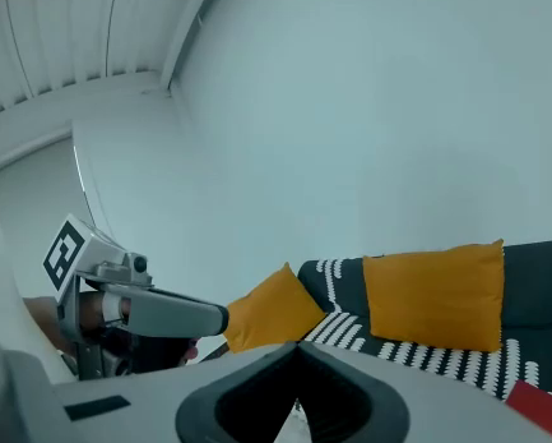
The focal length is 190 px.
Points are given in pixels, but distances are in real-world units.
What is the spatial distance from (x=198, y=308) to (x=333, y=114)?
0.924 m

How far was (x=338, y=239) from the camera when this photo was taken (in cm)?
99.4

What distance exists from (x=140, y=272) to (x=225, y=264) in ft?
5.486

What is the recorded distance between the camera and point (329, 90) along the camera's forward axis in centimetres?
78.0

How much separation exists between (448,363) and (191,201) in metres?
2.013

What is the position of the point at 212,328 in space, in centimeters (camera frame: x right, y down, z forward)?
(-5.4, 8.6, 14.1)

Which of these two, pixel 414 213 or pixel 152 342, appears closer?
pixel 152 342

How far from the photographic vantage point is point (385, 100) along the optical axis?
626mm

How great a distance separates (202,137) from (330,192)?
1.444m

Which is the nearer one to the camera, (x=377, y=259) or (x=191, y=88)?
(x=377, y=259)

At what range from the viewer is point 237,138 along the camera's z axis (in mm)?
1373

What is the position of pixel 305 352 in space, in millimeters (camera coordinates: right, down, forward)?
(14, 68, 85)

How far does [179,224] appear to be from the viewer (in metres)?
1.635

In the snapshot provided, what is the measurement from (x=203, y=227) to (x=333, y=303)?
4.292 feet

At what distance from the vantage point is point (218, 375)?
6.4cm

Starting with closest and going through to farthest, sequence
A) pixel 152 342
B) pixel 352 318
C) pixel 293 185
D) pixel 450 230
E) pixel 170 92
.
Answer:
pixel 152 342, pixel 450 230, pixel 352 318, pixel 293 185, pixel 170 92

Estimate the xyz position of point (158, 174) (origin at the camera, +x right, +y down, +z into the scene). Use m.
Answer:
(-1.050, -0.439, 1.621)

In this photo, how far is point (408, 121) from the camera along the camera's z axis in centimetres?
59.0

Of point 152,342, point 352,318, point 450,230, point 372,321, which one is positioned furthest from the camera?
point 352,318

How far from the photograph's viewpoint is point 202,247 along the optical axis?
5.598ft

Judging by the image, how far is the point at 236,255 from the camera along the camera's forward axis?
6.126ft

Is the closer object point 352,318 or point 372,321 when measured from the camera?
point 372,321

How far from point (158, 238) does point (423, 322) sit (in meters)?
1.838
